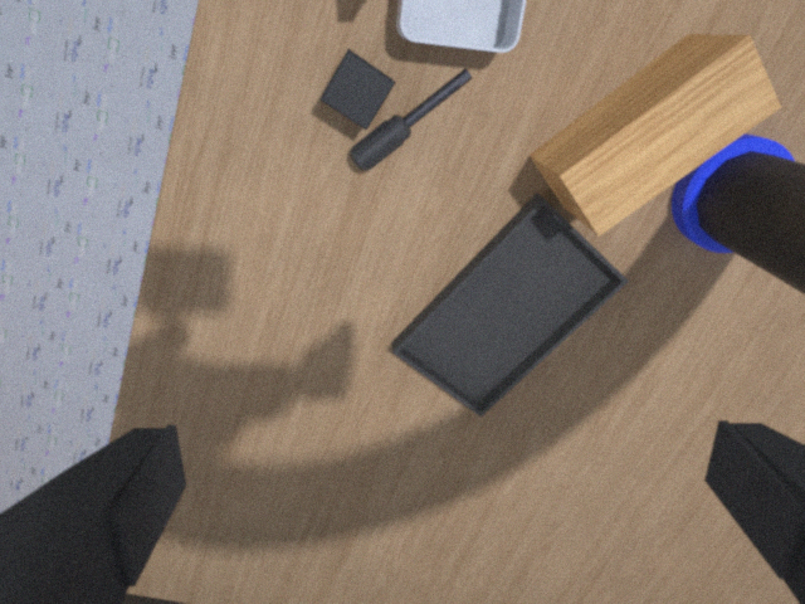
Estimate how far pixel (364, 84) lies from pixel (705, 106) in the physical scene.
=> 21.2 cm.
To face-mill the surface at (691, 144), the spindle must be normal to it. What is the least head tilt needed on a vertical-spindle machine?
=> 0°.
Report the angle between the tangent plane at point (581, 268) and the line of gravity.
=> 90°.
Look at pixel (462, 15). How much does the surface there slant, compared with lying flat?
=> 0°.
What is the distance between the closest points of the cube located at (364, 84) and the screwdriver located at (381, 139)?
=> 0.6 cm.
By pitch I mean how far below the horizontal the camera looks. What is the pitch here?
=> 64°.
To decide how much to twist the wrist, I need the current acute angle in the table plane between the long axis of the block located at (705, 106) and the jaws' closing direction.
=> 38°.
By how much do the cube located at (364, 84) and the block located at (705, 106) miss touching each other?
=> 11.5 cm.
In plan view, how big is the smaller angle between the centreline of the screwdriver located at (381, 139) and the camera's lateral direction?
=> 37°.
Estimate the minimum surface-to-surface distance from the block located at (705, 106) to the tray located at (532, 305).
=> 0.6 cm.
